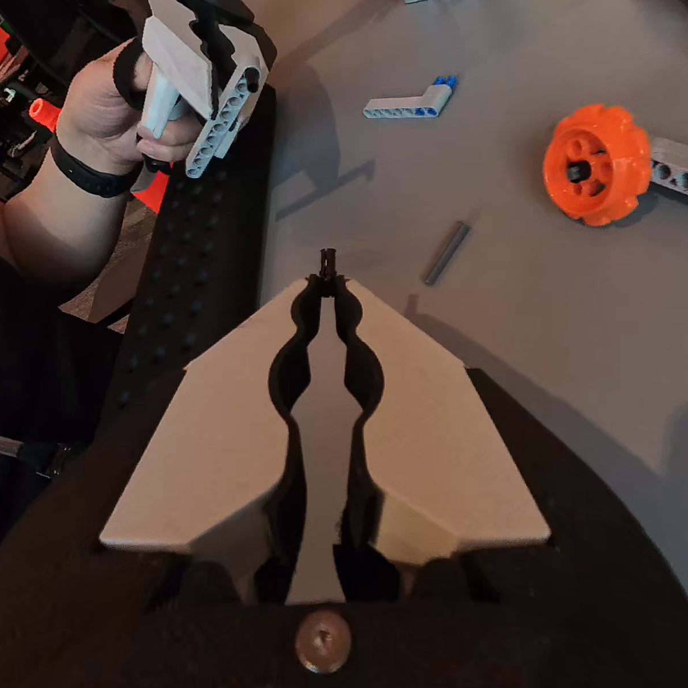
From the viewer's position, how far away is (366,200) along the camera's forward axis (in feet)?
0.811

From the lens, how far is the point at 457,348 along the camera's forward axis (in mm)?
179

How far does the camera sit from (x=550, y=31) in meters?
0.227

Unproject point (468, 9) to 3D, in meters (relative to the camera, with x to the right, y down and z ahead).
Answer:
(0.076, -0.206, 0.273)

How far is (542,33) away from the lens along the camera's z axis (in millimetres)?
229

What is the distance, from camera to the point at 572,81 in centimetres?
20.5

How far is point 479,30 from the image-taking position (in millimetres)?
258

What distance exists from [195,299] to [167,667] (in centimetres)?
22.2

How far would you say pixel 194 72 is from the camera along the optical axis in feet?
0.657

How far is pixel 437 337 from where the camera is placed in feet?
0.613

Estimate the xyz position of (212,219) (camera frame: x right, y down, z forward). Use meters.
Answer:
(-0.084, -0.080, 0.284)

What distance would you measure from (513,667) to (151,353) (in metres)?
0.242

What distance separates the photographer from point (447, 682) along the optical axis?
0.049 meters

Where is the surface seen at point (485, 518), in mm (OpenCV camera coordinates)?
(20, 25, 69)
